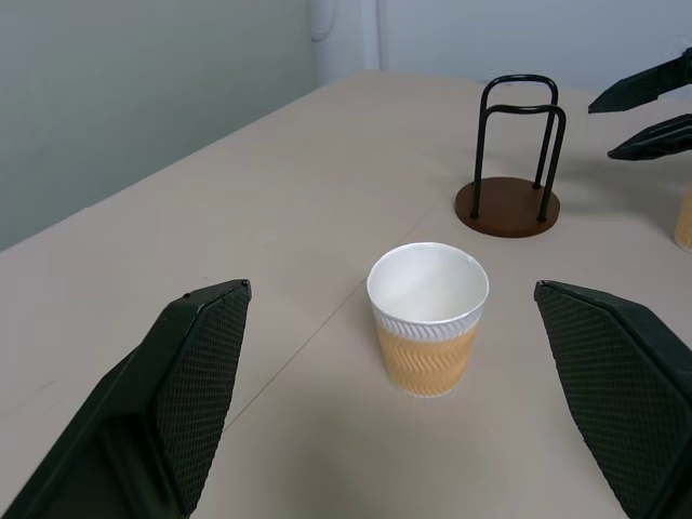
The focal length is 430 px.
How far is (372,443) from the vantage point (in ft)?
0.87

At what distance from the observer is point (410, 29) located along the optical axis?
0.91 metres

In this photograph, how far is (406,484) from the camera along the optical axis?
24.4 centimetres

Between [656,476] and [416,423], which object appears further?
[416,423]

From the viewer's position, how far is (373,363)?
1.016 feet

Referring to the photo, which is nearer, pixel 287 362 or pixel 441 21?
pixel 287 362

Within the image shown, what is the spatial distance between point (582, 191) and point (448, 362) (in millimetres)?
289

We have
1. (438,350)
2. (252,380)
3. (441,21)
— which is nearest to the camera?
(438,350)

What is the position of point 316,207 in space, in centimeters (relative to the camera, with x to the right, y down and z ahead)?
(-3.3, -6.0, 47.4)

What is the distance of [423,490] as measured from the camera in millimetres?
241

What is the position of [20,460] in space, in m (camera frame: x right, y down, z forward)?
(-0.218, 0.133, 0.280)

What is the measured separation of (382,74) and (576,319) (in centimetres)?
83.9

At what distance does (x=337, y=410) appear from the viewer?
28.5cm

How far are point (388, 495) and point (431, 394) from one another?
0.07m

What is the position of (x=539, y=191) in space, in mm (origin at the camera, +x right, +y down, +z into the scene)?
(199, -71, 437)

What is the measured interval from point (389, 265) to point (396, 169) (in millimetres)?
267

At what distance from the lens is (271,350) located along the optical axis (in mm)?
329

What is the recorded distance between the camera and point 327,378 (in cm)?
30.4

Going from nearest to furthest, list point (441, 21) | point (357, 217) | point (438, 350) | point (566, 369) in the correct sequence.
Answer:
point (566, 369) < point (438, 350) < point (357, 217) < point (441, 21)

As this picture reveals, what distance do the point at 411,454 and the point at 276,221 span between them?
0.28m

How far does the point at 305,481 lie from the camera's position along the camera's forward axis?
0.25m

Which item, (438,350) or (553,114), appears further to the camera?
(553,114)

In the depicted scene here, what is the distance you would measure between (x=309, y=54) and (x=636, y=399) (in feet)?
3.53
